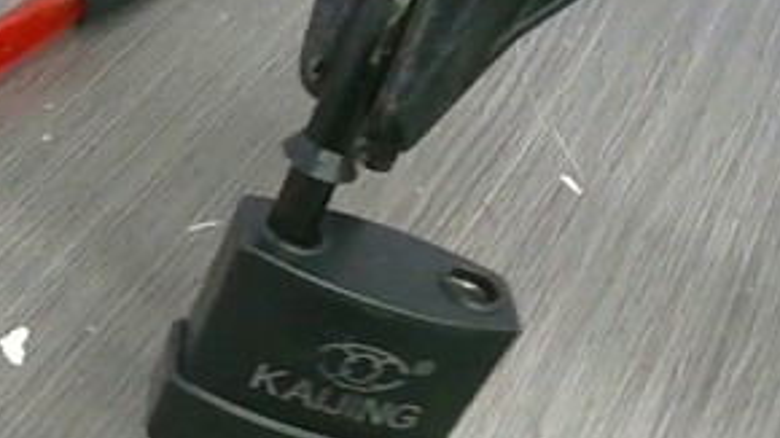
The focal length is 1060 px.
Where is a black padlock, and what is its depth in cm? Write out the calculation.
Location: (324, 366)
Opposite edges: (200, 299), (455, 426)
Span in pixels = √((455 − 200)² + (426 − 299)²) = 285 px
Physical span ≈ 5.2 cm
Distance from the camera = focal length × physical span ÷ span in pixels = 1060 × 5.2 ÷ 285 = 19.3 cm
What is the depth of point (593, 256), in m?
0.322
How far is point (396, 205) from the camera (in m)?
0.313
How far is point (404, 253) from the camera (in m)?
0.185
